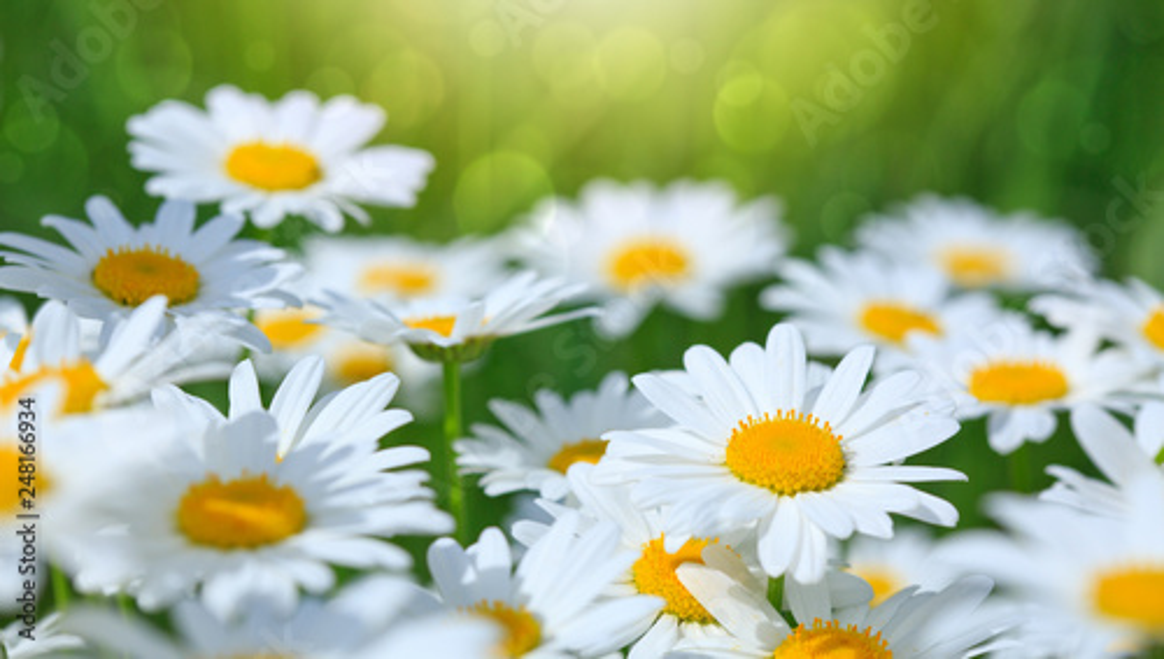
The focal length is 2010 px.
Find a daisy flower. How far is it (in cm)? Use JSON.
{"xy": [243, 515], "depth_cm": 25.8}
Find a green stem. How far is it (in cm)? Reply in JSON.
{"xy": [450, 452], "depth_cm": 34.2}
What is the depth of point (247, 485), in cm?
26.5
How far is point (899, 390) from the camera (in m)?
0.297
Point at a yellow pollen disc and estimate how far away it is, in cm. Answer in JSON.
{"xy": [240, 513], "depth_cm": 25.9}
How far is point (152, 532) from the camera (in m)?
0.254
